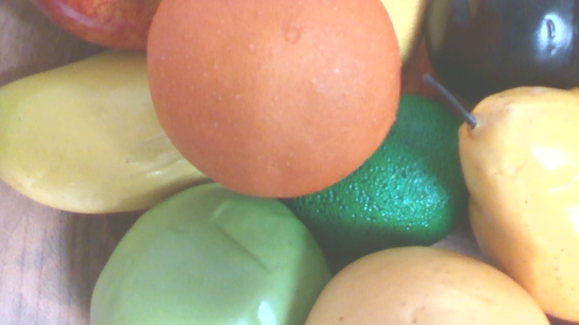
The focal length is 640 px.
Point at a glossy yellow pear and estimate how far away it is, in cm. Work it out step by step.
Location: (572, 203)
Endpoints: (559, 90), (559, 318)
Size in the image = 318 − 90 = 228 px
True size ≈ 7.3 cm
Depth = focal length × true size ÷ size in the image = 640 × 7.3 ÷ 228 = 20.5 cm
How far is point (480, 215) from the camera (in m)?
0.211
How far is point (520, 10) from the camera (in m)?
0.215
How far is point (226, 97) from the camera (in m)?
0.166
